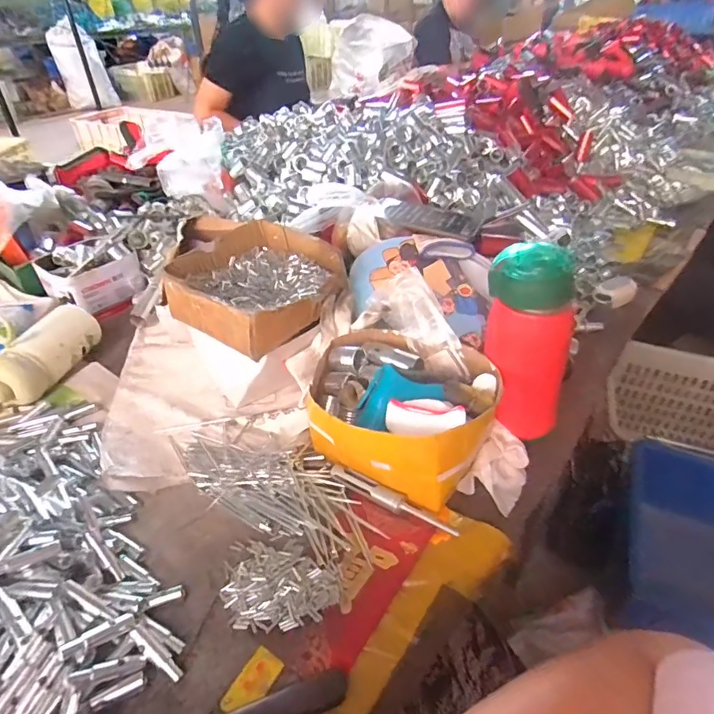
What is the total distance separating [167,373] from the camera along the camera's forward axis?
24.83 inches

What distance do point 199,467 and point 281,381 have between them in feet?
0.425

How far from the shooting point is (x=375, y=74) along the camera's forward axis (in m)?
2.152

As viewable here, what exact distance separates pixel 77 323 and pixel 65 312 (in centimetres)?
2.0

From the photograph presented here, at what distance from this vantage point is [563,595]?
0.876m

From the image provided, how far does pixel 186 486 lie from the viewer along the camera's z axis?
0.482 meters

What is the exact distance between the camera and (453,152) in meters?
0.863

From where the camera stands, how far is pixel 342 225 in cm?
68.1

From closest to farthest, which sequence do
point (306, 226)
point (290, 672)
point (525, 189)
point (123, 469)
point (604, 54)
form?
point (290, 672) < point (123, 469) < point (306, 226) < point (525, 189) < point (604, 54)

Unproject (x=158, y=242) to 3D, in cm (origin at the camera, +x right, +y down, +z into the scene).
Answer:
(-32.7, -18.9, 77.3)

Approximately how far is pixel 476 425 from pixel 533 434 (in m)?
0.135

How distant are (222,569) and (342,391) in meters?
0.192

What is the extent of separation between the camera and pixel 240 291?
58.4 centimetres

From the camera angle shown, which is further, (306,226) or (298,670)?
(306,226)

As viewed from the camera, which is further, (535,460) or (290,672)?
(535,460)

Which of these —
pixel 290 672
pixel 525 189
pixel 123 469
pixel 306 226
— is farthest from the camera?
pixel 525 189

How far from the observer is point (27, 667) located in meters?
0.329

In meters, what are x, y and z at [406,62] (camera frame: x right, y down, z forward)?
(0.237, -1.414, 2.253)

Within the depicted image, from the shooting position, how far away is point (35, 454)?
0.483 metres

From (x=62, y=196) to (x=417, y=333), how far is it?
0.790m

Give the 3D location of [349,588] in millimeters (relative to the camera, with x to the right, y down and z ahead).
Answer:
(-6, 191, 387)

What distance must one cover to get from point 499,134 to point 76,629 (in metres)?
1.015

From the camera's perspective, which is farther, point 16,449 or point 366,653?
point 16,449
